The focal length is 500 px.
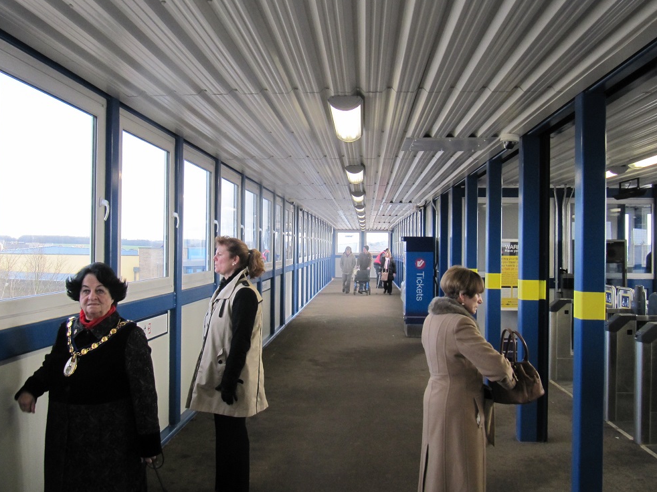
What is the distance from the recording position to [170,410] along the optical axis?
433cm

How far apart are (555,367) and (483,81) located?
4.57m

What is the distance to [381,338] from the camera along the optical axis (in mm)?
8835

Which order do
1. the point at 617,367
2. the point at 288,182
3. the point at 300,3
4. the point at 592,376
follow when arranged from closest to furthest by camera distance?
the point at 300,3, the point at 592,376, the point at 617,367, the point at 288,182

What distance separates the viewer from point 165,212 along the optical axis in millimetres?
4298

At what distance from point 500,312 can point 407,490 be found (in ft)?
8.87

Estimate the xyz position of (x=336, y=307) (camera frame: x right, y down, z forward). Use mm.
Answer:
(226, 1713, 13885)

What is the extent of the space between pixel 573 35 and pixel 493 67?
0.49 m

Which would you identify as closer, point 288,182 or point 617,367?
point 617,367

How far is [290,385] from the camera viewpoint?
5.81 m

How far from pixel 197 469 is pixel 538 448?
2.69 metres

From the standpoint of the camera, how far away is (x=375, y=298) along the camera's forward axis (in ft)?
53.7

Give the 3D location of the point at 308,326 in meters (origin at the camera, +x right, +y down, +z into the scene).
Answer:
(-0.43, 1.66, 10.22)

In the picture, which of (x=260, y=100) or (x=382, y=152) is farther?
(x=382, y=152)

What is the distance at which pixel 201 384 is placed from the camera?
113 inches

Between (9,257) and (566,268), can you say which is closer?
(9,257)

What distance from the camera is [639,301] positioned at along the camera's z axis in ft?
20.1

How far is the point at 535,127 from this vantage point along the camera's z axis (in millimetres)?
4008

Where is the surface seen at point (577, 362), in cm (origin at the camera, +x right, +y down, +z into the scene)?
(156, 73, 314)

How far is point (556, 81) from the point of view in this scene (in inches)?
118

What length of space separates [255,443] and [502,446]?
78.9 inches

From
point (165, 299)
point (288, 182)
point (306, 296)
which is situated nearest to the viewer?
point (165, 299)

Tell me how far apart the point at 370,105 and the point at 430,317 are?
182 cm
